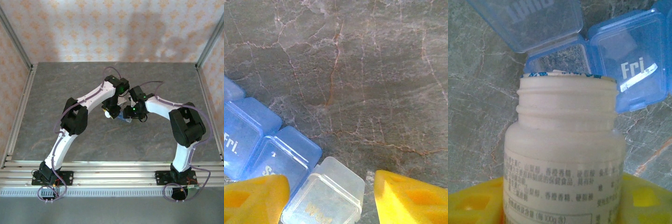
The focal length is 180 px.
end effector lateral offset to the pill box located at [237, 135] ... 1.8 in left.
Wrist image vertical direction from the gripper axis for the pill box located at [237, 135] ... Up.
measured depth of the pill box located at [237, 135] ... 3.5 in.
